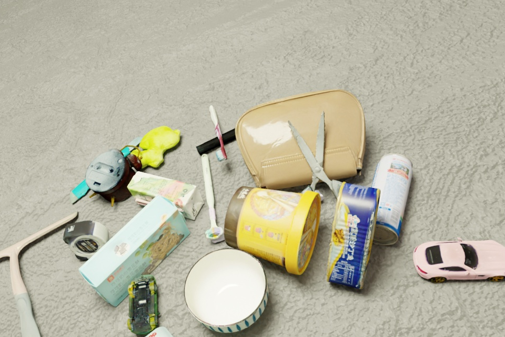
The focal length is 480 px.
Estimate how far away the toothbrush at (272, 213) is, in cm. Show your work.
Opposite edges: (225, 216), (319, 224)
True size parallel to the image plane ≈ 14.9 cm
Size in pixels = √((319 − 225)² + (224 − 216)²) = 94 px
Depth = focal length × true size ÷ size in pixels = 480 × 14.9 ÷ 94 = 76.1 cm
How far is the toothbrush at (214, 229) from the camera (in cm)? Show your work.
Opposite edges: (207, 154), (215, 243)
True size parallel to the image plane ≈ 15.0 cm
Size in pixels = √((215 − 207)² + (243 − 154)²) = 89 px
Depth = focal length × true size ÷ size in pixels = 480 × 15.0 ÷ 89 = 80.9 cm
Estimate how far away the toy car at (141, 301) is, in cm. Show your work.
Opposite edges: (143, 275), (143, 335)
True size parallel to the image plane ≈ 9.0 cm
Size in pixels = 335 − 275 = 60 px
Depth = focal length × true size ÷ size in pixels = 480 × 9.0 ÷ 60 = 72.0 cm
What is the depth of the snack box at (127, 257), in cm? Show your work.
Opposite edges: (94, 290), (177, 208)
True size parallel to the image plane ≈ 18.3 cm
Size in pixels = √((177 − 94)² + (290 − 208)²) = 117 px
Depth = focal length × true size ÷ size in pixels = 480 × 18.3 ÷ 117 = 75.1 cm
